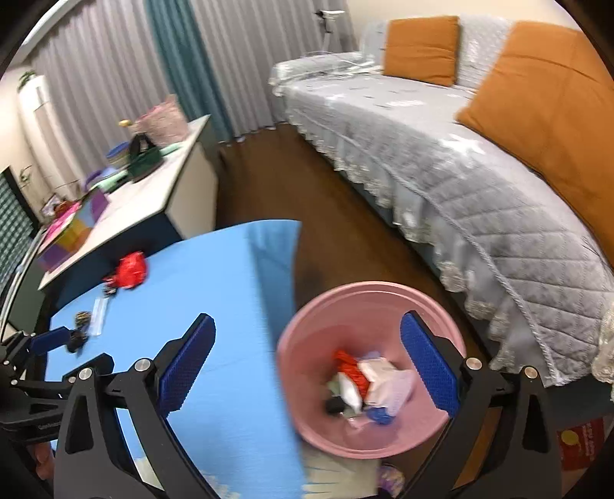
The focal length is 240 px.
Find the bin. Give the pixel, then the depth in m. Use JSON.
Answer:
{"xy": [345, 315], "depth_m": 0.374}

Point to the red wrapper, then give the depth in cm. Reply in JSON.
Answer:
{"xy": [130, 271], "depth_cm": 39.0}

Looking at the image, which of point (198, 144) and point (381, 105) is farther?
point (198, 144)

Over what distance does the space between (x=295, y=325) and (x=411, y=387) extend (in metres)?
0.27

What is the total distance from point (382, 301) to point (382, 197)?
383 millimetres

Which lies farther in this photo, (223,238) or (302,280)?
(302,280)

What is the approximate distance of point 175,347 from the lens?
0.08 meters

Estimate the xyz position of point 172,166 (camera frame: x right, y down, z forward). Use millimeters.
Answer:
(-377, -240, 557)

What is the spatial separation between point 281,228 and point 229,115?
6.086 feet

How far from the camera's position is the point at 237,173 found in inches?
55.02

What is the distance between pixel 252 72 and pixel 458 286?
2.17 metres

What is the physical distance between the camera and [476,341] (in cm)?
45.5

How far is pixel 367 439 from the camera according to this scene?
350 millimetres

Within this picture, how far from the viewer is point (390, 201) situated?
2.000 feet

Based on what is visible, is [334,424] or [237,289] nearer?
[237,289]

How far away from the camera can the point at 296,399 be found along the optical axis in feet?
0.89

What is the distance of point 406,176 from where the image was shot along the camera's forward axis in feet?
1.60

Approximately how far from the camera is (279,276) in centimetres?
45.5

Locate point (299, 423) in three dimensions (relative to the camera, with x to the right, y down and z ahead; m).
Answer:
(-0.009, 0.199, 0.221)
